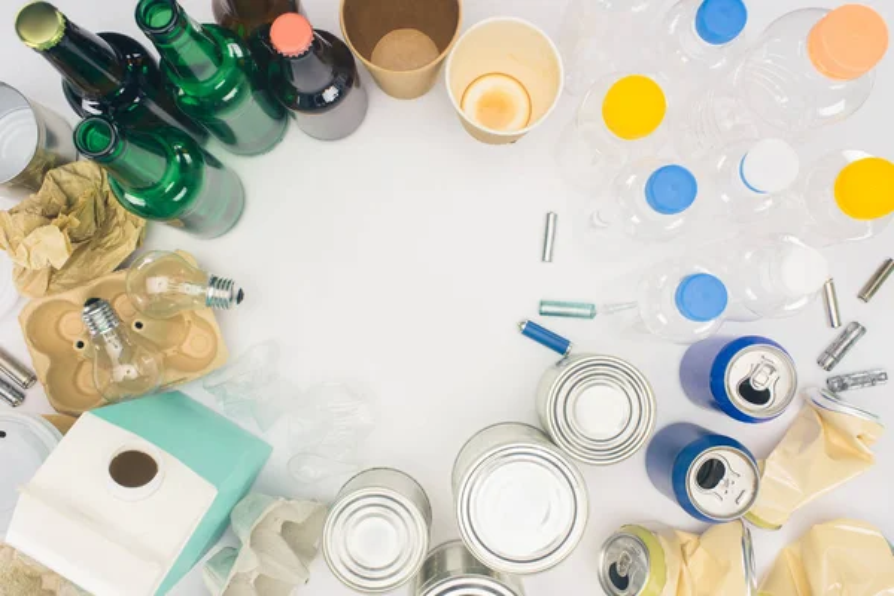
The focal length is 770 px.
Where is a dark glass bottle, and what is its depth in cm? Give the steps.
Pixel: (164, 176)
Opposite edges: (76, 128), (239, 216)
Apparent size = √((239 − 76)² + (216 − 128)²) = 185 px
Actual size ≈ 13.7 cm
Distance = focal length × actual size / apparent size = 770 × 13.7 / 185 = 57.0 cm
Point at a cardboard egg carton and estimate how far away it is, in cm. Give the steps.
Pixel: (75, 347)
Opposite edges: (27, 344), (222, 338)
Apparent size = √((222 − 27)² + (344 − 338)²) = 195 px
Actual size ≈ 16.2 cm
Distance = focal length × actual size / apparent size = 770 × 16.2 / 195 = 64.0 cm
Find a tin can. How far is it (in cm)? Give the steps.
Pixel: (519, 499)
Opposite edges: (489, 428), (546, 569)
Apparent size = √((546 − 489)² + (569 − 428)²) = 152 px
Actual size ≈ 11.1 cm
Distance = focal length × actual size / apparent size = 770 × 11.1 / 152 = 56.2 cm
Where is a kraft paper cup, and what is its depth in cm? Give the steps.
Pixel: (511, 61)
Opposite edges: (456, 45), (559, 96)
Apparent size = √((559 − 456)² + (96 − 45)²) = 115 px
Actual size ≈ 9.3 cm
Distance = focal length × actual size / apparent size = 770 × 9.3 / 115 = 62.3 cm
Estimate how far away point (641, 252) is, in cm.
66.5
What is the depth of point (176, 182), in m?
0.577
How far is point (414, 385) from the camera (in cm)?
65.6
